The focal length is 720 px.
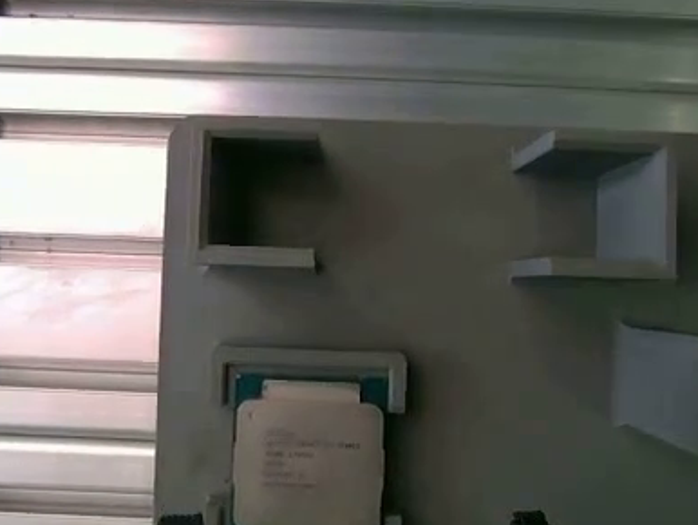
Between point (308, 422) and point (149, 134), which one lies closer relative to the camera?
point (308, 422)

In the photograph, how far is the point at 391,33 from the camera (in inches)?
9.22

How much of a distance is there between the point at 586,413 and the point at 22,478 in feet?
0.59

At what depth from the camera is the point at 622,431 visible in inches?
8.97

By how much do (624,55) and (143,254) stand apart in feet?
0.56

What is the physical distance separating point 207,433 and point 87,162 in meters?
0.10

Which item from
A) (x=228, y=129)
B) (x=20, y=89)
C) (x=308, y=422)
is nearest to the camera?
(x=228, y=129)

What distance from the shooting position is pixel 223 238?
0.20 metres

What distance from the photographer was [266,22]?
23.3 cm

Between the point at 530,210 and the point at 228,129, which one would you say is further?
the point at 530,210

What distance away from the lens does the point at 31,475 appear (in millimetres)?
225

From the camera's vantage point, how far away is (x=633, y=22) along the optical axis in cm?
23.8

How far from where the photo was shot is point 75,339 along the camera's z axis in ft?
0.74

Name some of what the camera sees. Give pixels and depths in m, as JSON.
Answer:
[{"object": "cpu", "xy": [308, 466], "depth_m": 0.207}]

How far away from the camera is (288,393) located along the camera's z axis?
0.21 meters

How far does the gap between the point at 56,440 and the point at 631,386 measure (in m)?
0.18

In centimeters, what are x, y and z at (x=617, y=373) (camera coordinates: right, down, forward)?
(8.3, 3.5, 22.7)

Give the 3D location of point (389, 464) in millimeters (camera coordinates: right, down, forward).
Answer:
(12, 62, 224)
